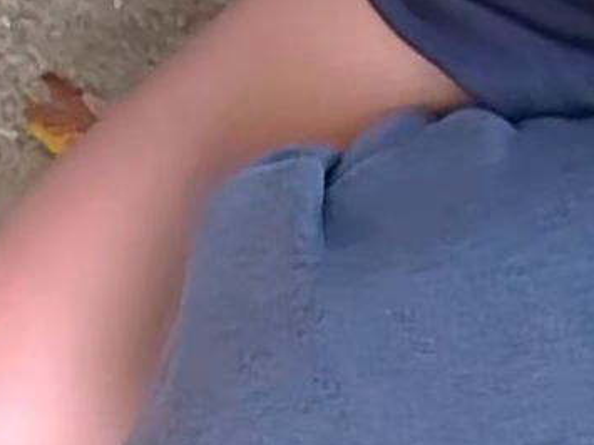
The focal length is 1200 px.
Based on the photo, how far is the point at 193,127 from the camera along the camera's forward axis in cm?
31.4

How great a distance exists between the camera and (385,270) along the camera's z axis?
0.192 m

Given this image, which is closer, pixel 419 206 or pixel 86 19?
pixel 419 206

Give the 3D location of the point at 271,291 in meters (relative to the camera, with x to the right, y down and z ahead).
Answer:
(-0.004, 0.011, 0.200)

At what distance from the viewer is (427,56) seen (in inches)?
10.32

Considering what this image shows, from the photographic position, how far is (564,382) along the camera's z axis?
172mm

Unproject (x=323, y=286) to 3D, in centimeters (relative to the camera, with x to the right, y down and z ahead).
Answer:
(0.4, 1.0, 19.3)

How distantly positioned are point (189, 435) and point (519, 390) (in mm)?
55

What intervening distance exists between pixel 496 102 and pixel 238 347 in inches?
3.54

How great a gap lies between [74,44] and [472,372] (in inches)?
22.56

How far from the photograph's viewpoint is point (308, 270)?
0.653 feet

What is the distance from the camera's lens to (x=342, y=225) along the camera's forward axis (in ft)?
0.689

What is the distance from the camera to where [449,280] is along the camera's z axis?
18.5cm

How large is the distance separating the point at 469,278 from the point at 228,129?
0.132m

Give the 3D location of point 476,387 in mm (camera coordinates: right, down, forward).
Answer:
(25, 23, 172)

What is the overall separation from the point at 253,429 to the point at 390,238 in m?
0.041

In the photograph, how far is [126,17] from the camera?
2.367 feet

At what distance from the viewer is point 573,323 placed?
179mm
